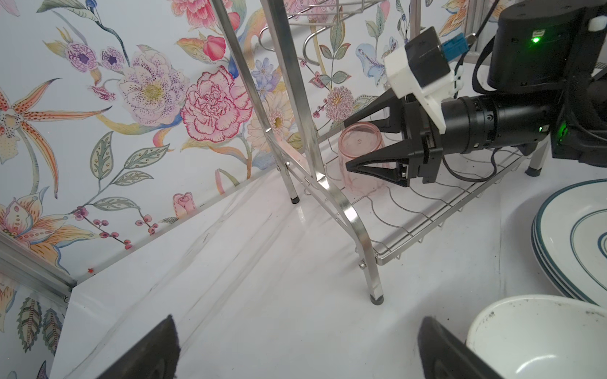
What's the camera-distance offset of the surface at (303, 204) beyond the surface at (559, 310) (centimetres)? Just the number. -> 27.9
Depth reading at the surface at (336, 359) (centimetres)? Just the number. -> 27.7
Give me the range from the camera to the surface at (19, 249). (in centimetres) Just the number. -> 43.3
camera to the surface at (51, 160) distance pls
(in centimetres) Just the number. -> 41.5
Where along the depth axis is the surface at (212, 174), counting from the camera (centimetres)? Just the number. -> 56.8
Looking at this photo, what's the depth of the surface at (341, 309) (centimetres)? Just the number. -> 31.4
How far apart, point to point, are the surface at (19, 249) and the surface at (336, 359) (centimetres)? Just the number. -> 57.9
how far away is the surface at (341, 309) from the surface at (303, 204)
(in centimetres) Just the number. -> 20.0
